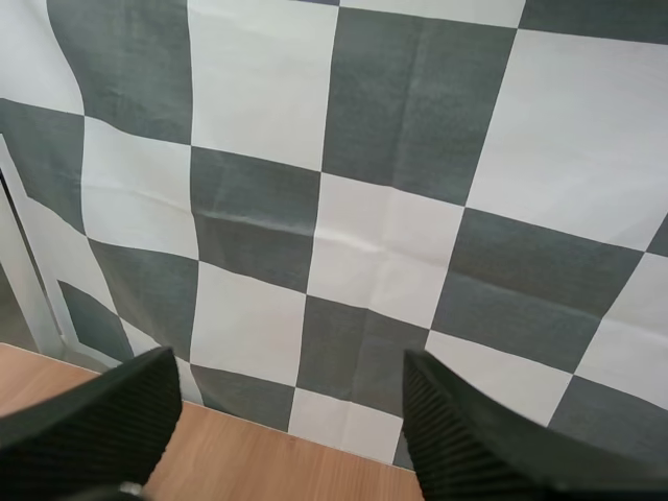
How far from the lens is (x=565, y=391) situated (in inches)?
17.39

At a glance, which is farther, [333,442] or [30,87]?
[333,442]

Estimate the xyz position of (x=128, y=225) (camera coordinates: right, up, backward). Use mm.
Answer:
(-274, 38, -531)

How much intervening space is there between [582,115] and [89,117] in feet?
1.718

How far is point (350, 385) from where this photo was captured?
1.801 ft

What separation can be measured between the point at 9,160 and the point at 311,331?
49.0 cm

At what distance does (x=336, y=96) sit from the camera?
395 mm

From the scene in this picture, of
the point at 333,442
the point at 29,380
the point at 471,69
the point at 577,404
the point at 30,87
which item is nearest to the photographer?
the point at 471,69

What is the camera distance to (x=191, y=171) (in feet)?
1.555

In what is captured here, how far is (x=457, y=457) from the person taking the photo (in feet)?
0.251

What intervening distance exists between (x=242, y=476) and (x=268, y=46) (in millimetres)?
524

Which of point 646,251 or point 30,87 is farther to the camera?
point 30,87

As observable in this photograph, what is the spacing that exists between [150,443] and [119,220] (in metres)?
0.501

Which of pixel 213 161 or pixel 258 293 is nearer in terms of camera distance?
pixel 213 161

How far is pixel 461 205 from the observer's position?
1.314 feet

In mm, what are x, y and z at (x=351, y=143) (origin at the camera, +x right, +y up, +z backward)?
(15, 113, -411)

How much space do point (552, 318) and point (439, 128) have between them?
22.7 centimetres

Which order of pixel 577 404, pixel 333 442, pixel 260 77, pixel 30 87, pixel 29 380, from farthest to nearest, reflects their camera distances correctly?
pixel 29 380 > pixel 333 442 > pixel 30 87 > pixel 577 404 > pixel 260 77

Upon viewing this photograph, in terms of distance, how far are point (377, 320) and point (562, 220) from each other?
0.230 metres

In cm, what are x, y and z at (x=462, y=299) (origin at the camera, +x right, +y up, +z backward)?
(13.9, -4.9, -44.4)

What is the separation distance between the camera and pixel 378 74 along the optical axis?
0.374 metres

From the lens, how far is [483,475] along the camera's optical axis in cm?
6.7

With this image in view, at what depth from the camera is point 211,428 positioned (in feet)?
1.928
